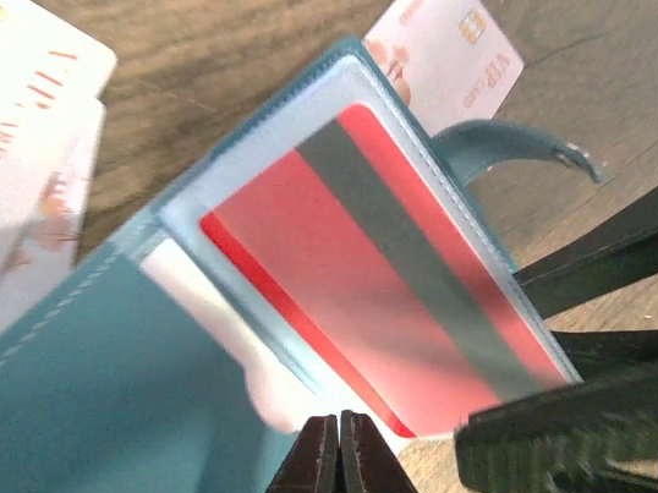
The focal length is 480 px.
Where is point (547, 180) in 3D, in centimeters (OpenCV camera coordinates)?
(8.7, -2.6, 19.1)

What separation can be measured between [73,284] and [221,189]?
0.04 meters

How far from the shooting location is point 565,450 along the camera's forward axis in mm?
72

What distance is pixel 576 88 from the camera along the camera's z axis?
0.666 feet

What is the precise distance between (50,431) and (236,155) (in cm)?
6.3

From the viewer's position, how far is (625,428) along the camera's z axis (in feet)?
0.22

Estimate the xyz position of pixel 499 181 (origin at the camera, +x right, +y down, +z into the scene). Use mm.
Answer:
(64, -24, 179)

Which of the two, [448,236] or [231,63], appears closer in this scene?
[448,236]

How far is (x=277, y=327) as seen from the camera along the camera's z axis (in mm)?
127

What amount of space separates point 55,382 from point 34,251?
34mm

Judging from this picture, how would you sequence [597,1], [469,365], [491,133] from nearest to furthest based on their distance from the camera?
1. [469,365]
2. [491,133]
3. [597,1]

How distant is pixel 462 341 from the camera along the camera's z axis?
11.0 cm

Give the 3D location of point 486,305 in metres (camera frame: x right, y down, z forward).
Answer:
(0.034, 0.013, 0.102)

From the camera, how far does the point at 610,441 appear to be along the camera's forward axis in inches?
2.69

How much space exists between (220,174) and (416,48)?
9.5 cm

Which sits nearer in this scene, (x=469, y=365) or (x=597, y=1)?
(x=469, y=365)

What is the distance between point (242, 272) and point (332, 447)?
0.06 metres

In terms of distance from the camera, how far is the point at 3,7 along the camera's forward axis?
0.11 meters

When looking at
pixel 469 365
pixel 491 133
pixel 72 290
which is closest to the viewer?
pixel 72 290

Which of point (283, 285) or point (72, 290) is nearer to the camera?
point (72, 290)

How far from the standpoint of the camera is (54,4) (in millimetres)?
114

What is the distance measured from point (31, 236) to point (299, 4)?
0.320 feet

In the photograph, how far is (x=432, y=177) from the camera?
3.48 inches
